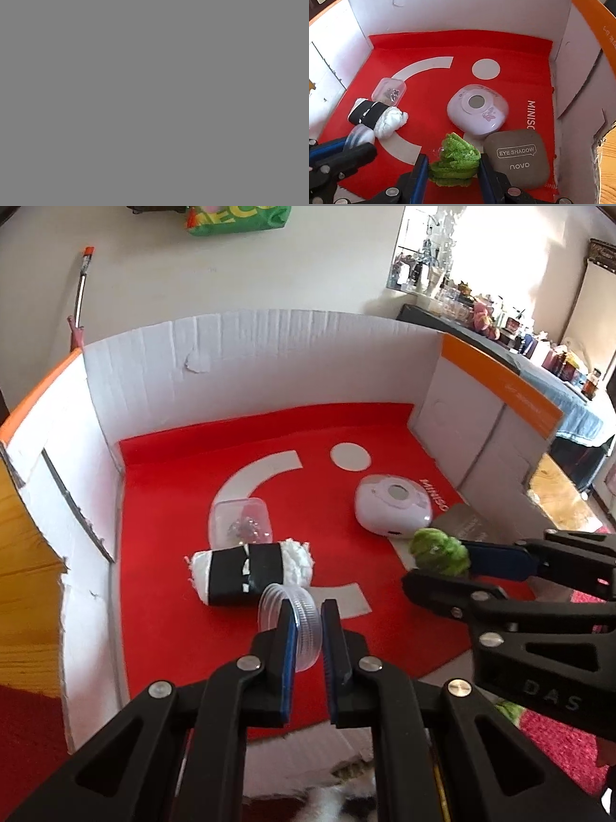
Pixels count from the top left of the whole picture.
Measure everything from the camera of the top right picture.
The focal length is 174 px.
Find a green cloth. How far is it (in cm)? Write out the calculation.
Pixel: (454, 160)
Edge pixels: (439, 155), (476, 174)
Apparent size = √((476 − 439)² + (174 − 155)²) = 42 px
Actual size ≈ 2.7 cm
Depth = focal length × actual size / apparent size = 174 × 2.7 / 42 = 11.2 cm
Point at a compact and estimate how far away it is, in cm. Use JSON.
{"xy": [517, 158], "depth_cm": 11.4}
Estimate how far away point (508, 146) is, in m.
0.120
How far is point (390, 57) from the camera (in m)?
0.227
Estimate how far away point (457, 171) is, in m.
0.104
